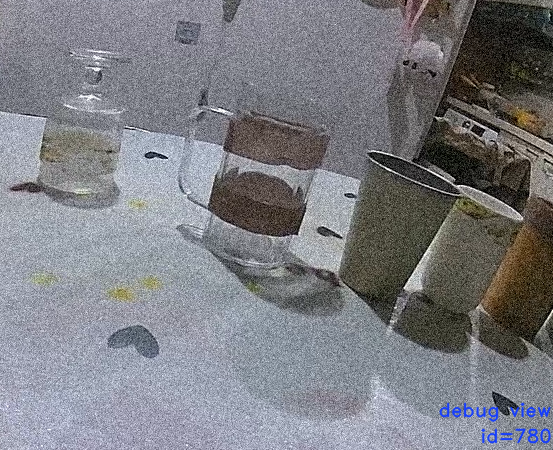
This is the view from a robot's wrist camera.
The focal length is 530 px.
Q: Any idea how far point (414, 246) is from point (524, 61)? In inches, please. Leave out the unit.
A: 138.7
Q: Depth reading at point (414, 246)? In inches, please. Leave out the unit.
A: 15.7
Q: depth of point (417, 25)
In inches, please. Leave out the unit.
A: 49.4
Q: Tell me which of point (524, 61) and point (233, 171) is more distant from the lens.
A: point (524, 61)
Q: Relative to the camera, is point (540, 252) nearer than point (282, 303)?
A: No
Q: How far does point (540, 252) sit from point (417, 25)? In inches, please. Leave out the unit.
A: 39.1
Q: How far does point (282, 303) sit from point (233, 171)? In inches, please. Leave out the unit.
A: 4.1
